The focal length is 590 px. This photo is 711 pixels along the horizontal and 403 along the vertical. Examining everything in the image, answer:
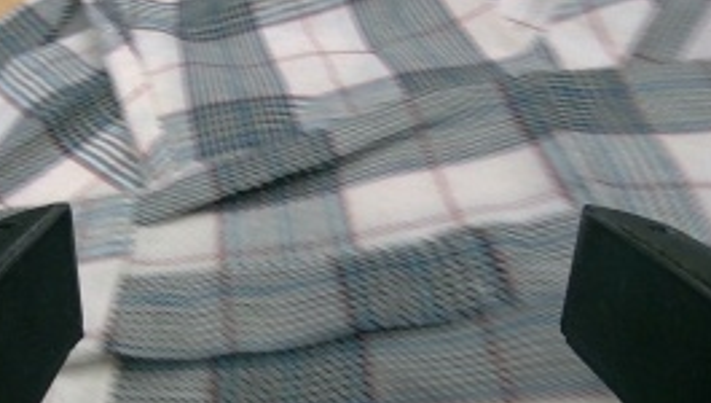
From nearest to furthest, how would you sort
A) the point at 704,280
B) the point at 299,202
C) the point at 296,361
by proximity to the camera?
the point at 704,280 < the point at 296,361 < the point at 299,202

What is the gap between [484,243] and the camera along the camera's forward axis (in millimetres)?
164

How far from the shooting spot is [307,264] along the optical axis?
162 mm

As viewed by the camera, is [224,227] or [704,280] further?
[224,227]

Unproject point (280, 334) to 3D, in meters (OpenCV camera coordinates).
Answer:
(-0.020, 0.034, 0.149)

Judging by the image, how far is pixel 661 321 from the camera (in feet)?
0.267

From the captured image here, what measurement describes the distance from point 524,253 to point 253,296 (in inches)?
2.88

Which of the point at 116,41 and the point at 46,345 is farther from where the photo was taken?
the point at 116,41

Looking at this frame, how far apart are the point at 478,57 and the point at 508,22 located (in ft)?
0.075

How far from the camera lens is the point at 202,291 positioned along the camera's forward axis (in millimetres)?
159

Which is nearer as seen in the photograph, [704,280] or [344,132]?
[704,280]

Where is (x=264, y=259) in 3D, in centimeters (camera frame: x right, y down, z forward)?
(-2.6, 1.6, 16.4)

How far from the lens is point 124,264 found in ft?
0.551

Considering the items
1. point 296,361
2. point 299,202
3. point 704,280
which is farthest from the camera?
point 299,202

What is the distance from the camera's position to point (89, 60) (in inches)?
9.20

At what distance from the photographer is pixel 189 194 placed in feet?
0.580

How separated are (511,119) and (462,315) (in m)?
0.067

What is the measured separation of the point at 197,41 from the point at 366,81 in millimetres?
79

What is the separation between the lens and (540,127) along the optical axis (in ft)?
0.607

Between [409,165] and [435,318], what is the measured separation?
49mm

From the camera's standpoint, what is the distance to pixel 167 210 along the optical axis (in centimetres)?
17.7

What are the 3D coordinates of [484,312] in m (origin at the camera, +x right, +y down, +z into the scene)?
(0.032, 0.028, 0.154)

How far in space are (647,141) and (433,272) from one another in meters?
0.085
